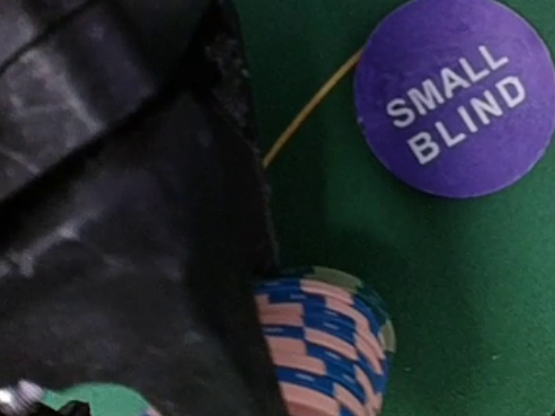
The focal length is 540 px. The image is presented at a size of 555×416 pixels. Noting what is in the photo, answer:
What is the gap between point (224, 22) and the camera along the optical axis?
0.260 ft

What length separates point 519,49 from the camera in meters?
0.11

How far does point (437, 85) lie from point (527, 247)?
4.2cm

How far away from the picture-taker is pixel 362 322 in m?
0.10

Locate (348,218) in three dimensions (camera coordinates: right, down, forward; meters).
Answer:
(0.016, 0.003, 0.120)

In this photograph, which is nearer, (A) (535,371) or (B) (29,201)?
(B) (29,201)

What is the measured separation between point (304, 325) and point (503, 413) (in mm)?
65

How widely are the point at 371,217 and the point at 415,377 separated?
4.0cm

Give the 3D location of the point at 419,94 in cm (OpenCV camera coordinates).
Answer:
(3.1, -2.4, 11.2)

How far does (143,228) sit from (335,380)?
0.06 metres

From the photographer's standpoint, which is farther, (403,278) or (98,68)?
(403,278)

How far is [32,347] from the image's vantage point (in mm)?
39

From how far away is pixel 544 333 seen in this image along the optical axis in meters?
0.11

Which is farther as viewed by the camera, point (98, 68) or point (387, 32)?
point (387, 32)

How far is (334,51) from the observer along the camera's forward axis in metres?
0.12

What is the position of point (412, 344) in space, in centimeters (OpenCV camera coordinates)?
(3.1, 3.2, 12.0)

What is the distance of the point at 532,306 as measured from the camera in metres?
0.11

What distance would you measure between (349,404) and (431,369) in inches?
1.74

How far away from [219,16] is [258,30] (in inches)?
1.79

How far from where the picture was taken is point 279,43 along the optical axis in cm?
12.1

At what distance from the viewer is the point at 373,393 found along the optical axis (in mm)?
91
